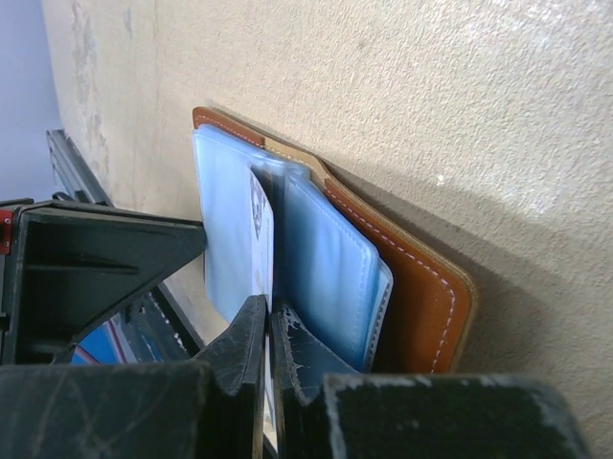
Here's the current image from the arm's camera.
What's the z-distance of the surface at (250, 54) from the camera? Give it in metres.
0.160m
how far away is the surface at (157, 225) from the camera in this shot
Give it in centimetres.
19.6cm
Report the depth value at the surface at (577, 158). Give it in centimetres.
8.2cm
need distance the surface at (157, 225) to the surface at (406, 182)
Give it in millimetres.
128mm
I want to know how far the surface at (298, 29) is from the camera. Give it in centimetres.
13.5cm
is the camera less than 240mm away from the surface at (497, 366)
yes
